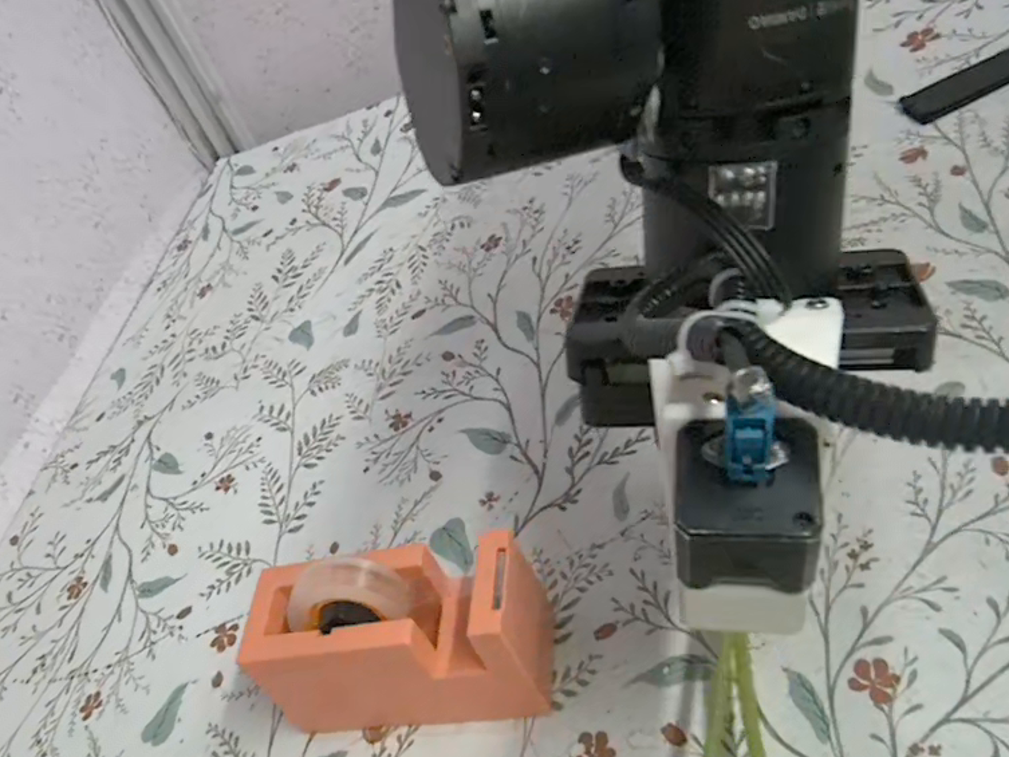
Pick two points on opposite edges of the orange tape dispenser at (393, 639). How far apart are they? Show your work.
Actual span: about 7.2 cm
Edges: (381, 549), (406, 725)
Span in pixels = sqrt((406 - 381)^2 + (725 - 549)^2) = 178 px
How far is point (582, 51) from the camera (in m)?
0.20
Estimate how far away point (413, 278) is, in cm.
57.4
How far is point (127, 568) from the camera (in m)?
0.53
